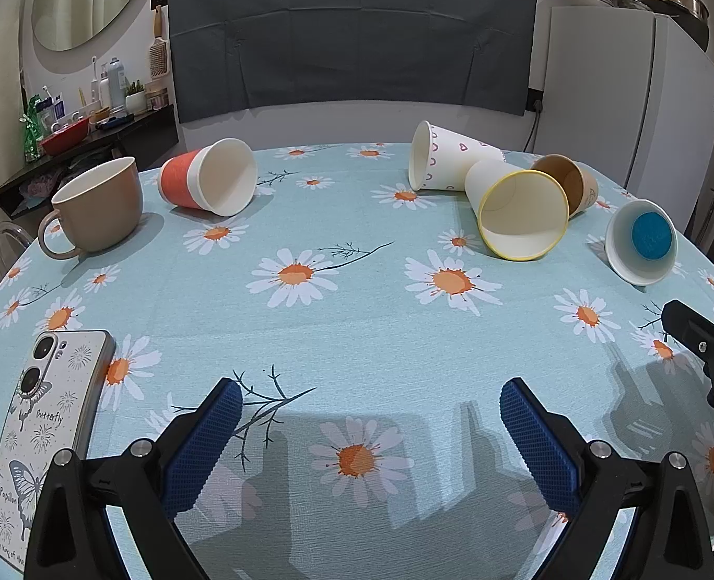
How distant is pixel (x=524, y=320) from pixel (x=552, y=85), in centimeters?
111.7 cm
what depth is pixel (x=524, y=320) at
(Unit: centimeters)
18.2 cm
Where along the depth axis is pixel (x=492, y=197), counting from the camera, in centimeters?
22.3 cm
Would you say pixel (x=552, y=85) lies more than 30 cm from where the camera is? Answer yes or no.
yes
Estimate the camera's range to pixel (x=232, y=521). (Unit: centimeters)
9.6 cm
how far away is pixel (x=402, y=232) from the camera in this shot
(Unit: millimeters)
257 mm
